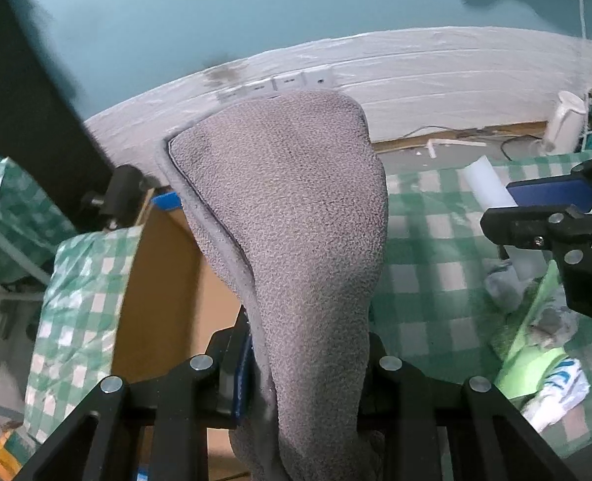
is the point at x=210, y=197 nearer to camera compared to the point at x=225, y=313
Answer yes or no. Yes.
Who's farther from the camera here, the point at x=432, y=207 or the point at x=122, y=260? The point at x=122, y=260.
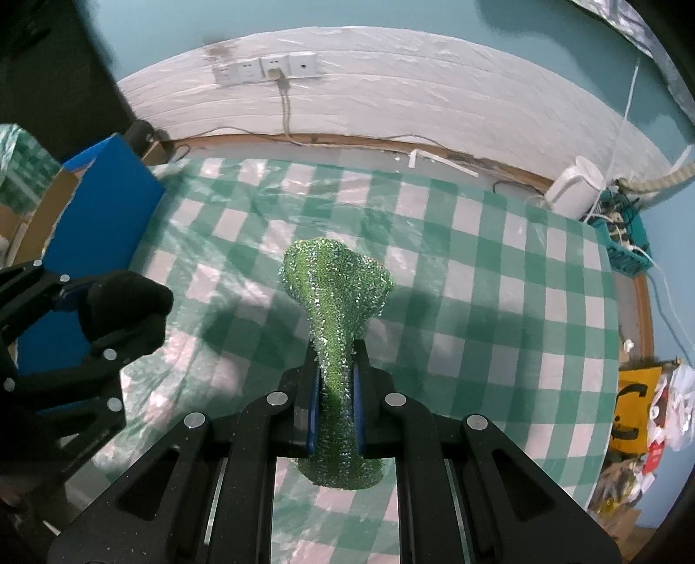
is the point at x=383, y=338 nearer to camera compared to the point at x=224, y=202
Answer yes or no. Yes.
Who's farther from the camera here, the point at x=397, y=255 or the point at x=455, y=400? The point at x=397, y=255.
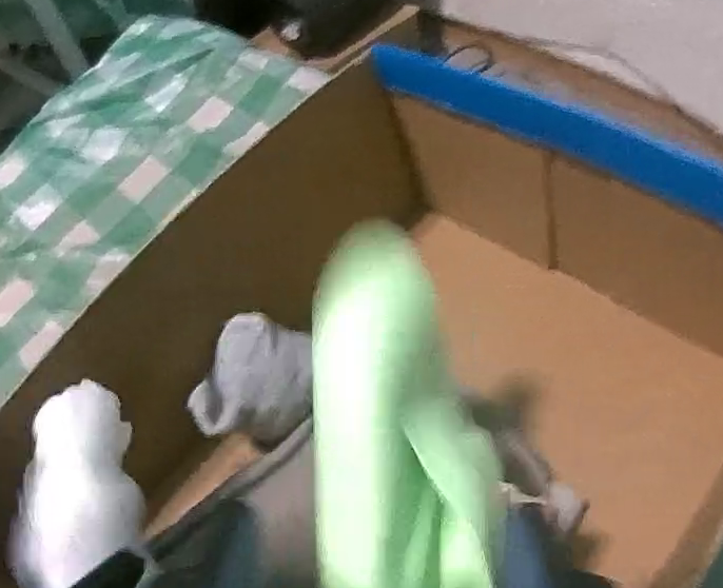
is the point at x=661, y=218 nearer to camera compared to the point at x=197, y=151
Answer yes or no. Yes.
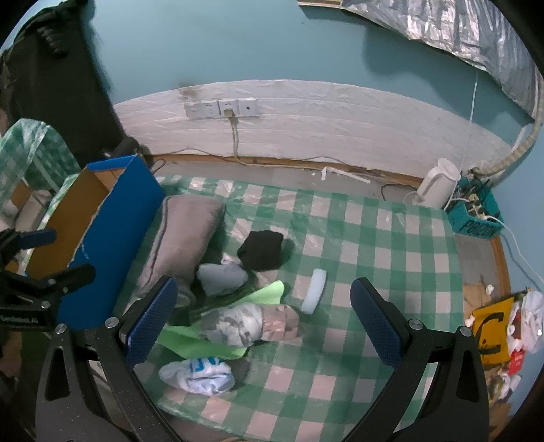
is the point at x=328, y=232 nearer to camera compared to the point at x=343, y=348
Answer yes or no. No.
